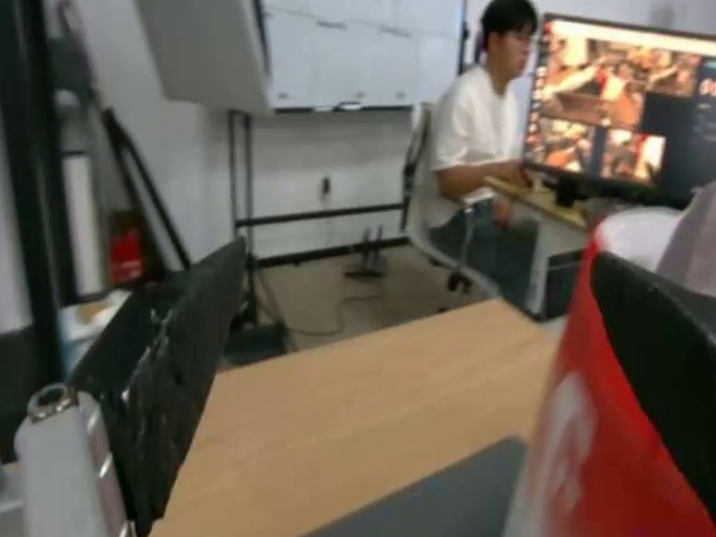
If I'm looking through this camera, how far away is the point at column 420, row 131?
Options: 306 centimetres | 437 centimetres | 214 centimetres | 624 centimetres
214 centimetres
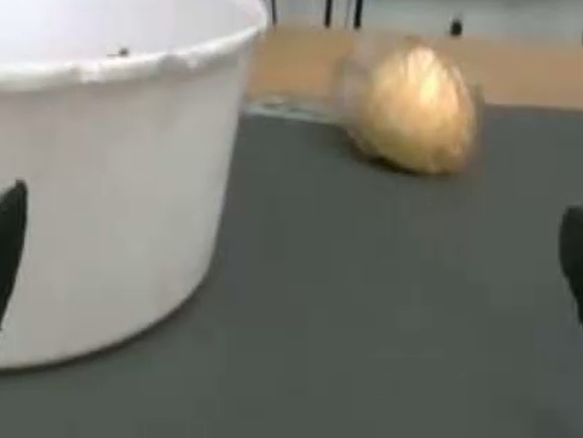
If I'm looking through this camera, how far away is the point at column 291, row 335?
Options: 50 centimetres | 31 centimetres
31 centimetres
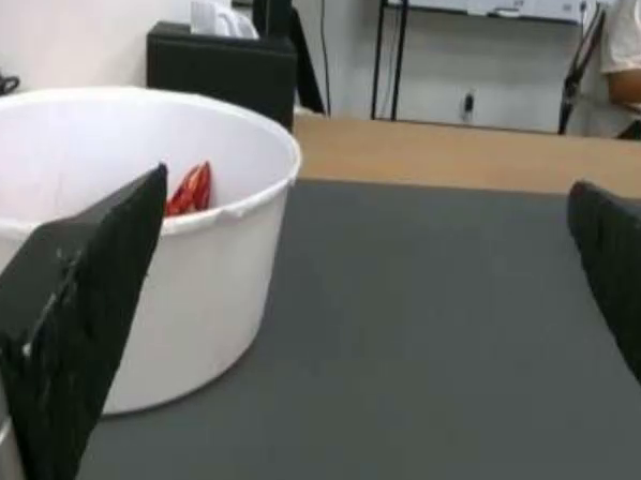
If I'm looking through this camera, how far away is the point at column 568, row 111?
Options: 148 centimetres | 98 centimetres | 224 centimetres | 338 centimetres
224 centimetres
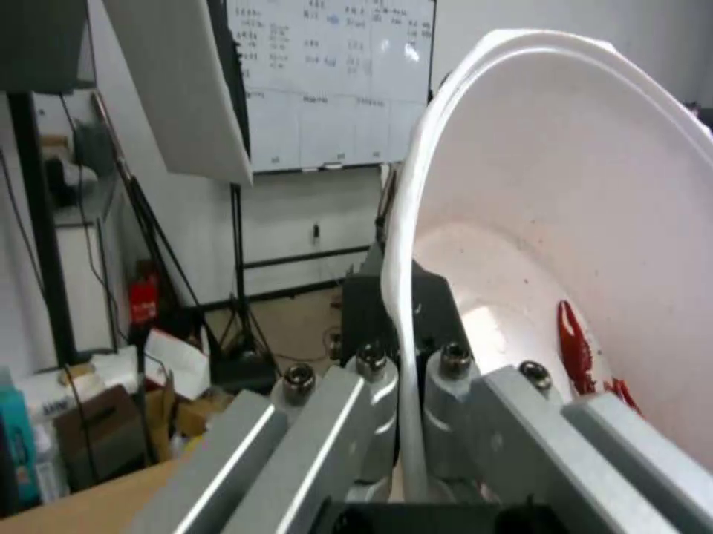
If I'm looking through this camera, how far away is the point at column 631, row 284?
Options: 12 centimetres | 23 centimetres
23 centimetres
